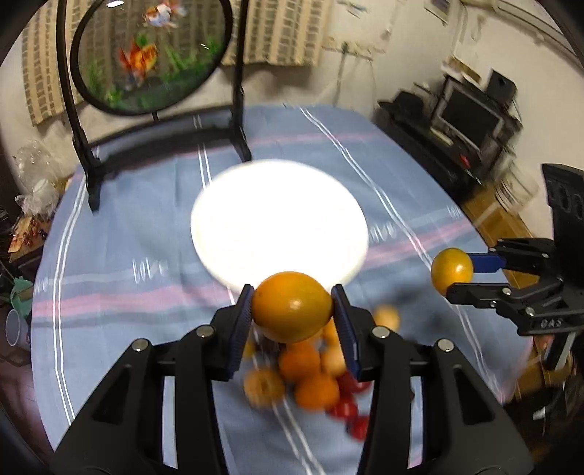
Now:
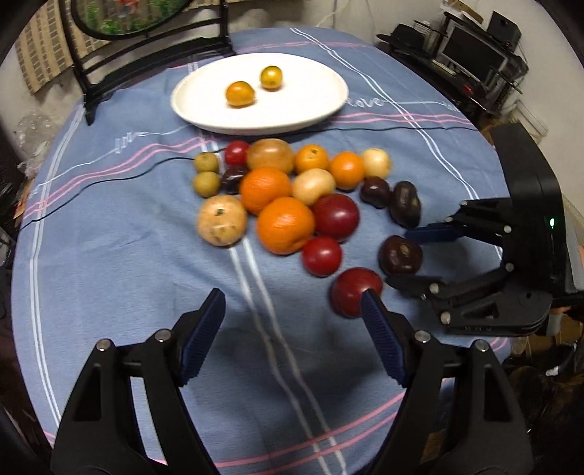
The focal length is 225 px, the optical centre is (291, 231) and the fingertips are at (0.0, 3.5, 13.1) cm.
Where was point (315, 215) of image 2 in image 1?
[340, 386]
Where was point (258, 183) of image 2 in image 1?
[293, 361]
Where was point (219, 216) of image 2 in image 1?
[265, 389]
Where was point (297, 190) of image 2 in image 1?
[325, 362]
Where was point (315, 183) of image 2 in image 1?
[340, 360]
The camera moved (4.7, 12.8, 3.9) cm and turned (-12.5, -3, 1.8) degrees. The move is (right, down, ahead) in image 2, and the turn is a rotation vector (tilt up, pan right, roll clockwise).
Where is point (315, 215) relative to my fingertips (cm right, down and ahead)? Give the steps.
In image 1: (340, 386)
Lens distortion: too large to triangulate
Depth ~ 18.5 cm
Right of the camera = (x - centre x) * depth / focal length = (315 - 291) * 18.5 / 225 = 2.0 cm
Down from the camera = (y - centre y) * depth / focal length = (215 - 231) * 18.5 / 225 = -1.3 cm
Offset = (right, down, depth) - fingertips = (2.0, -1.3, 18.5) - (0.0, 3.5, 13.1) = (2.0, -4.8, 5.4) cm
Would the fingertips close on that exact spot? no
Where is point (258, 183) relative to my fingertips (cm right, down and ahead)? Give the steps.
In image 1: (293, 361)
Lens distortion: too large to triangulate
Depth ~ 18.2 cm
Right of the camera ~ -2.8 cm
Down from the camera ~ -4.0 cm
Offset = (right, down, depth) - fingertips = (-2.8, -4.0, 18.2) - (0.0, 3.5, 13.1) = (-2.8, -7.5, 5.1) cm
Would the fingertips close on that exact spot? no
